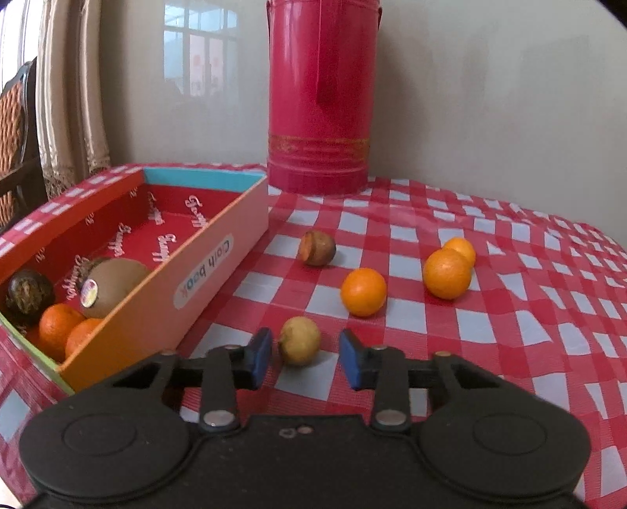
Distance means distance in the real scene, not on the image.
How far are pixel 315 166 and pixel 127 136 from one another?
0.517 metres

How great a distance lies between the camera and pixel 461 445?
44 mm

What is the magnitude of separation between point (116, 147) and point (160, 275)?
660mm

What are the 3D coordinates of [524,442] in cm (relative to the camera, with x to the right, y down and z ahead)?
(4.5, 3.7, 3.9)

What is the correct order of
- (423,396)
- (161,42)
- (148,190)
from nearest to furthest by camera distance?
(423,396) → (148,190) → (161,42)

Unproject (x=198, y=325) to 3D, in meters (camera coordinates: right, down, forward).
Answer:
(-0.071, 0.040, 0.182)

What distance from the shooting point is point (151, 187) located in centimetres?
30.1

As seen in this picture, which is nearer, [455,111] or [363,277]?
[363,277]

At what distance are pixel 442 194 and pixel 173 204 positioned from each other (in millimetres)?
379

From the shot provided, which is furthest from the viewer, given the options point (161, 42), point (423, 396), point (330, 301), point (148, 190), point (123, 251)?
point (161, 42)

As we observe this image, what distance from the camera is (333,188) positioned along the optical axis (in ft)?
1.183

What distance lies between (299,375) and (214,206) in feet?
0.680

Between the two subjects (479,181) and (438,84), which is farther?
(479,181)

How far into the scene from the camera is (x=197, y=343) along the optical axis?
17.0 cm

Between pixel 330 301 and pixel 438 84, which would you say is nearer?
pixel 330 301

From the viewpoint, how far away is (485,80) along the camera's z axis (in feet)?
1.092

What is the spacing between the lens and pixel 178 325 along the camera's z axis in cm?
16.1

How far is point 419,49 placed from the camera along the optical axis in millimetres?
340

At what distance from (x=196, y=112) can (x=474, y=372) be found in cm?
59.6

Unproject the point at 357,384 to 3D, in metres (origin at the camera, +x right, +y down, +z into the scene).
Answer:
(0.018, 0.041, 0.093)

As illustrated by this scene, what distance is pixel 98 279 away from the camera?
0.149 m

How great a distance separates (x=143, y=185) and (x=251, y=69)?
0.298 metres

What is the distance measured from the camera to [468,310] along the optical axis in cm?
19.8
